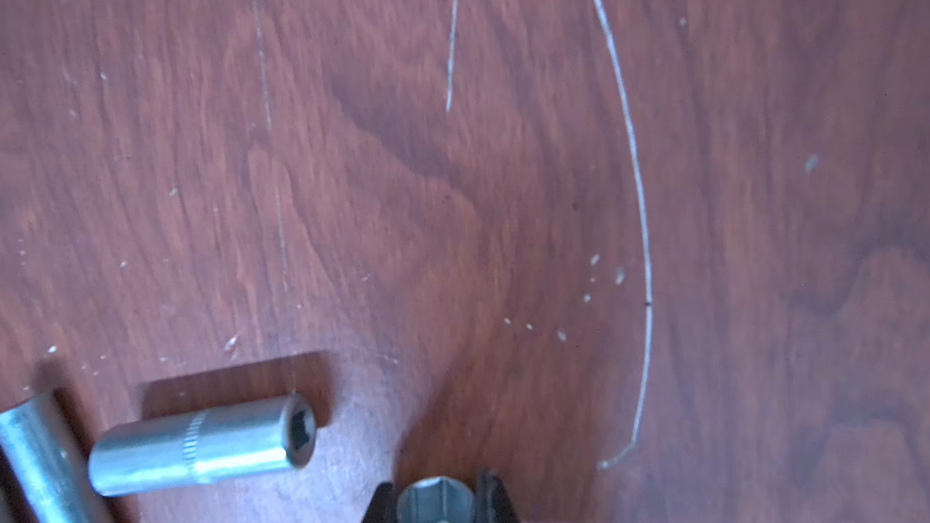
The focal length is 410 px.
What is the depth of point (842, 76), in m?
0.071
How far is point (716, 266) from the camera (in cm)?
7.9
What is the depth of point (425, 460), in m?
0.095
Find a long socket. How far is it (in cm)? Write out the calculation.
Location: (252, 437)
Edge pixels: (88, 468), (316, 427)
Apparent span = sqrt((316 - 88)^2 + (468 - 427)^2) = 232 px
Real span ≈ 5.0 cm
Distance from the camera = focal length * real span / apparent span = 410 * 5.0 / 232 = 8.8 cm
